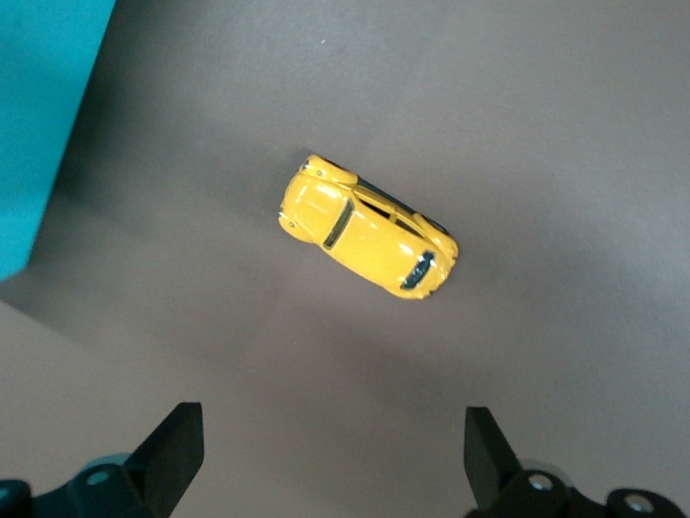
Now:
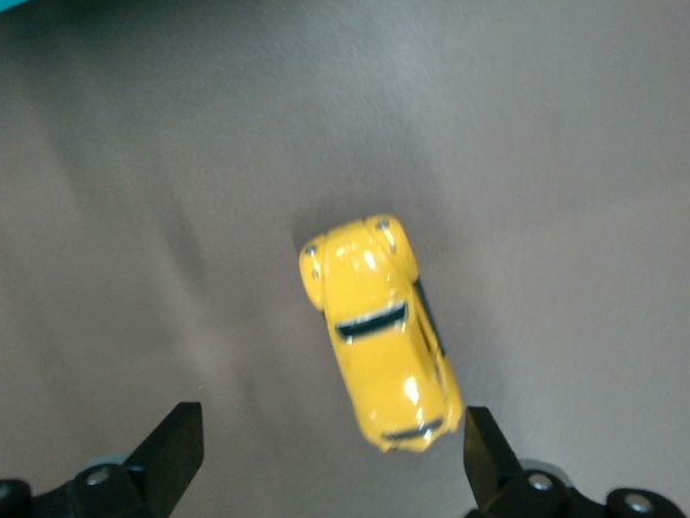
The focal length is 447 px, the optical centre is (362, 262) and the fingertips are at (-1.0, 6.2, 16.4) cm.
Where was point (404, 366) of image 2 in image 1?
[377, 236]
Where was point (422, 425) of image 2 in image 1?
[421, 258]
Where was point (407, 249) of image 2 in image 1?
[330, 167]
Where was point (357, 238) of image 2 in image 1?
[299, 185]
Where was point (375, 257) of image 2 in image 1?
[320, 187]
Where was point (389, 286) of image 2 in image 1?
[334, 197]
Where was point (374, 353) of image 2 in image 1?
[353, 242]
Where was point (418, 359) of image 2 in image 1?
[385, 227]
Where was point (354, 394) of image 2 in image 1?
[362, 272]
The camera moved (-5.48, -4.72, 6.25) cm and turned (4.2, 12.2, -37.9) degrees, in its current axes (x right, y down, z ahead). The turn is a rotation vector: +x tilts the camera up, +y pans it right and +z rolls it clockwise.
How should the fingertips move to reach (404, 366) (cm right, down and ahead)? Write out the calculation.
Same point in image 1: (377, 236)
Lens distortion: small
With the camera's turn undone = (377, 236) rotated by (-4.2, -12.2, 37.9) degrees = (290, 251)
Parallax in y = 251 - 366 = -115 px
Pixels from centre = 251 - 262 = -11 px
Depth = (focal length · move down - pixels from centre · move ahead) / parallax = (447 · (-4.72) - (-11) · 6.25) / (-115) = (-2109.84 - (-68.75)) / (-115) = -2041.09 / (-115) = 17.7 cm
Right of the camera = (x - centre x) · depth / focal length = (404 - 362) · 17.7 / 447 = 1.7 cm
Down from the camera = (y - centre y) · depth / focal length = (366 - 262) · 17.7 / 447 = 4.1 cm
Offset = (right, down, depth) - fingertips = (1.7, 4.1, 17.7) - (-1.0, 6.2, 16.4) = (2.7, -2.1, 1.3) cm
Between the fingers? no
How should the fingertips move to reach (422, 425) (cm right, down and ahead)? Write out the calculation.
Same point in image 1: (421, 258)
Lens distortion: small
With the camera's turn undone = (421, 258) rotated by (-4.2, -12.2, 37.9) degrees = (312, 295)
Parallax in y = 295 - 425 = -130 px
Pixels from centre = 295 - 262 = 33 px
Depth = (focal length · move down - pixels from centre · move ahead) / parallax = (447 · (-4.72) - 33 · 6.25) / (-130) = (-2109.84 - 206.25) / (-130) = -2316.09 / (-130) = 17.8 cm
Right of the camera = (x - centre x) · depth / focal length = (422 - 362) · 17.8 / 447 = 2.4 cm
Down from the camera = (y - centre y) · depth / focal length = (425 - 262) · 17.8 / 447 = 6.5 cm
Offset = (right, down, depth) - fingertips = (2.4, 6.5, 17.8) - (-1.0, 6.2, 16.4) = (3.4, 0.3, 1.4) cm
Between the fingers? maybe
